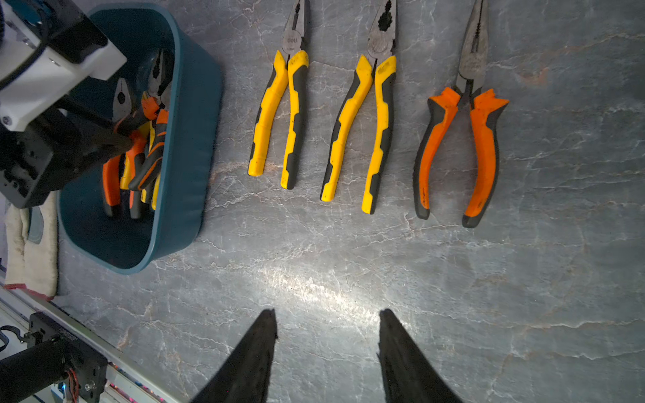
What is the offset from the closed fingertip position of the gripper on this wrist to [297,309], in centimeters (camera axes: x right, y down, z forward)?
(-2.9, 6.1, 14.2)

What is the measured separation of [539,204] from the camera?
17.1 centimetres

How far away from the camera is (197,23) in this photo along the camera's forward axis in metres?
0.28

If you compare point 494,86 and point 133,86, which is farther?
point 133,86

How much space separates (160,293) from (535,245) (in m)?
0.41

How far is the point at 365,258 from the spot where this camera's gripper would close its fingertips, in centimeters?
12.5

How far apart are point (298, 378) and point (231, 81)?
0.31m

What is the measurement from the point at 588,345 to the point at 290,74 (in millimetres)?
312

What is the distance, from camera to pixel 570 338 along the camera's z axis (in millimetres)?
167

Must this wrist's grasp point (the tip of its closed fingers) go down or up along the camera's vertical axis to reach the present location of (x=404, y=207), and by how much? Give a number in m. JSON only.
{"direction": "up", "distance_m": 0.041}

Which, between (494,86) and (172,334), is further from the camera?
(172,334)

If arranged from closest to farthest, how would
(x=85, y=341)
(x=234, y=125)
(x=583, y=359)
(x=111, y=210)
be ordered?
(x=583, y=359) < (x=234, y=125) < (x=111, y=210) < (x=85, y=341)

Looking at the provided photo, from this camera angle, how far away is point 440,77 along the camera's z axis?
0.630ft

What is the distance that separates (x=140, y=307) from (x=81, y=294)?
141mm

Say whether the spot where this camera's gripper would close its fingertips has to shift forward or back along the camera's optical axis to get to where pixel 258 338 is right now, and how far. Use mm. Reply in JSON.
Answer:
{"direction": "back", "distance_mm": 20}

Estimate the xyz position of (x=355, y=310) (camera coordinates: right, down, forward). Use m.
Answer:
(0.031, 0.103, 0.217)

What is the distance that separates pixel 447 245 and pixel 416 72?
0.14 m

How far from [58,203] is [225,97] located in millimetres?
224

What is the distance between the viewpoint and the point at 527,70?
0.17m

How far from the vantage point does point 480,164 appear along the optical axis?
17.2 cm

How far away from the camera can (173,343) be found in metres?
0.30

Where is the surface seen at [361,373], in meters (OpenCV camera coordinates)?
(0.036, 0.159, 0.217)

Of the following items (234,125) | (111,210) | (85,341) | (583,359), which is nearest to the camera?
(583,359)

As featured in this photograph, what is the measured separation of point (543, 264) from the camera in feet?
0.56

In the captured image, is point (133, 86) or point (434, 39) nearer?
point (434, 39)

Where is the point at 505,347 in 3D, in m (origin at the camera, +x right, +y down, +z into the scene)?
(0.144, 0.113, 0.180)

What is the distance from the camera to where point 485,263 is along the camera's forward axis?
0.601 feet
